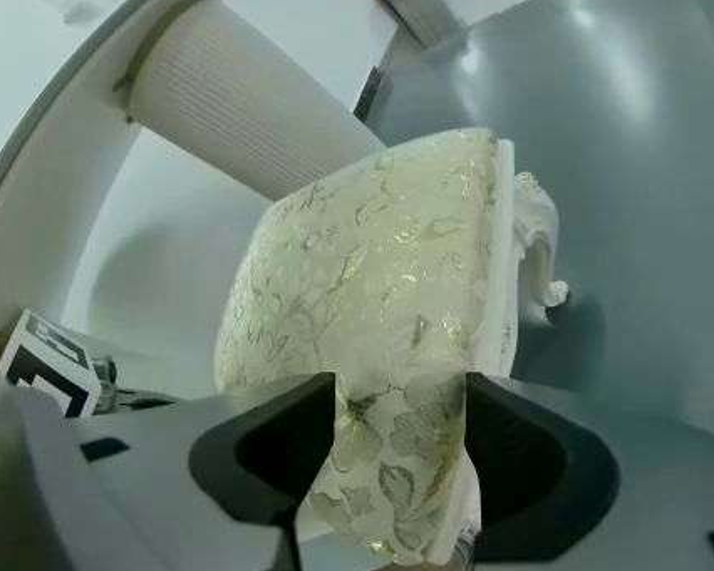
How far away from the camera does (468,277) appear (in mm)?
102

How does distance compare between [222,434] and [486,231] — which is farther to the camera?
[486,231]

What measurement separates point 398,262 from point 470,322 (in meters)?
0.05

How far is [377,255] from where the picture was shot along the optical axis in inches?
5.31

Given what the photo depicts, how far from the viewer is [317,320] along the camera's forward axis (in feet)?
0.51

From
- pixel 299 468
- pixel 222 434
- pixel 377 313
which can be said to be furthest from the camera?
pixel 377 313

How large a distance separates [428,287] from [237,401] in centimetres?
8.8

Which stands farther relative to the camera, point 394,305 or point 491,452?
point 394,305

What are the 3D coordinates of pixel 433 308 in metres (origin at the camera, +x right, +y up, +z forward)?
(0.033, -0.011, 0.107)

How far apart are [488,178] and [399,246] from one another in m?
0.06

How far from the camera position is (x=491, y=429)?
0.08 m

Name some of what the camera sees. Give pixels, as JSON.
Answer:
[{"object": "ribbed column", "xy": [250, 109]}]

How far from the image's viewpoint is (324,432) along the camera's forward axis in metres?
0.10

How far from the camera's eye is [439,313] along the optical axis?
0.342 feet

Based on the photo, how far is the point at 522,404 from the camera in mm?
71

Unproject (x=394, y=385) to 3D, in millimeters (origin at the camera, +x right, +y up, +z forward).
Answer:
(16, -44, 109)

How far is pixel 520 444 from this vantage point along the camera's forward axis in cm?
6.9
